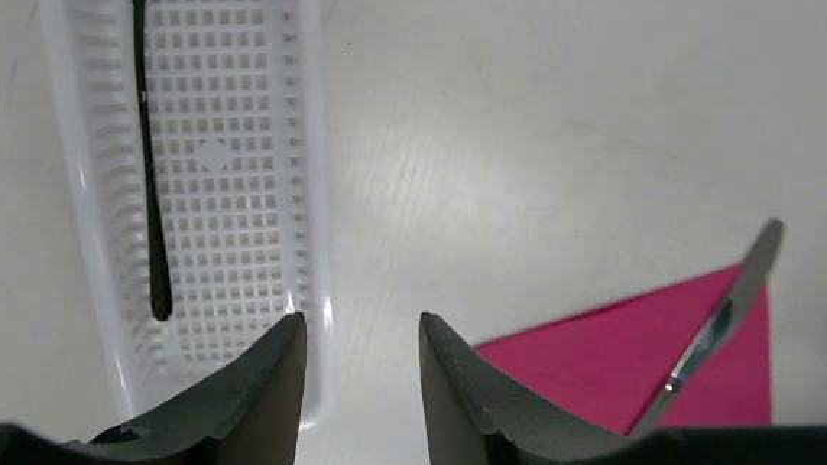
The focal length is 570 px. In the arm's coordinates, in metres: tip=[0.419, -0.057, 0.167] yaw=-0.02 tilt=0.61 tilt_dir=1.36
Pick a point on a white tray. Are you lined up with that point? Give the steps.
White tray: pixel (242, 122)
Where the gripper would land if it went straight down: (327, 210)
Offset right in the image ≈ -0.041 m
Offset up in the image ≈ 0.044 m
Image right, in the arm's axes = (cos(yaw), sin(yaw)) = (cos(-0.02), sin(-0.02)) = (1.000, -0.020)
Image up, in the arm's axes = (-sin(yaw), cos(yaw)) = (0.020, 1.000)
Move = offset right × image right + offset up × image up = -0.041 × (1.000, -0.020) + 0.044 × (0.020, 1.000) = (-0.040, 0.045) m
New position = tip + move = (0.419, -0.057) + (-0.040, 0.045) = (0.379, -0.012) m
Distance to move = √((-0.040)² + 0.045²) = 0.060 m
Lined up (within 0.02 m)? 0.060 ≥ 0.02, so no
